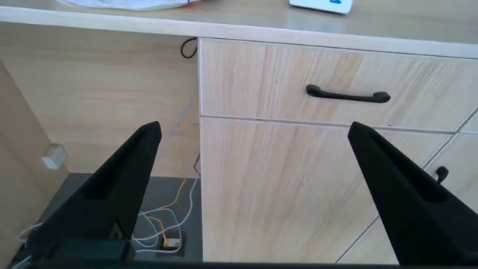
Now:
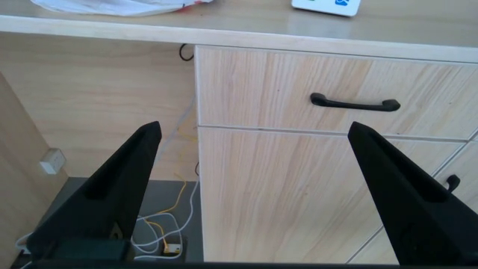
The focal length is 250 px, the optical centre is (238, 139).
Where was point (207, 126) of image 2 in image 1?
[208, 116]
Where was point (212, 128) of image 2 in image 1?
[213, 118]
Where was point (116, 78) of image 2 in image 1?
[119, 75]
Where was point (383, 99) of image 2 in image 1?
[374, 91]
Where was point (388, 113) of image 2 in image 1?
[379, 104]
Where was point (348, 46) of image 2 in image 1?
[341, 40]
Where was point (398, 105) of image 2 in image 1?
[388, 97]
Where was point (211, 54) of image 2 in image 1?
[214, 47]
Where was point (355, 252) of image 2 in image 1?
[349, 245]
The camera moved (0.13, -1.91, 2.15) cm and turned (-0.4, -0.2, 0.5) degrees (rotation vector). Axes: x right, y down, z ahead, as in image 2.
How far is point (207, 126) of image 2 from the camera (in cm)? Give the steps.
Same point in image 1: (208, 116)
Lens distortion: small
With the camera's turn undone = (208, 116) rotated by (0.4, 0.2, -0.5) degrees = (209, 115)
Parallax in y = 115 - 126 = -11 px
Pixels from centre = 115 - 139 = -24 px
Depth = (focal length · move down - pixels from centre · move ahead) / parallax = (250 · (-1.91) - (-24) · 2.15) / (-11) = (-477.5 - (-51.6)) / (-11) = -425.9 / (-11) = 38.7 cm
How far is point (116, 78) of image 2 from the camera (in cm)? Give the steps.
Same point in image 1: (119, 75)
Lens distortion: small
With the camera's turn undone = (119, 75) rotated by (0.4, 0.2, -0.5) degrees = (119, 74)
Parallax in y = 74 - 78 = -4 px, too small to triangulate
Estimated depth ≈ 88.2 cm
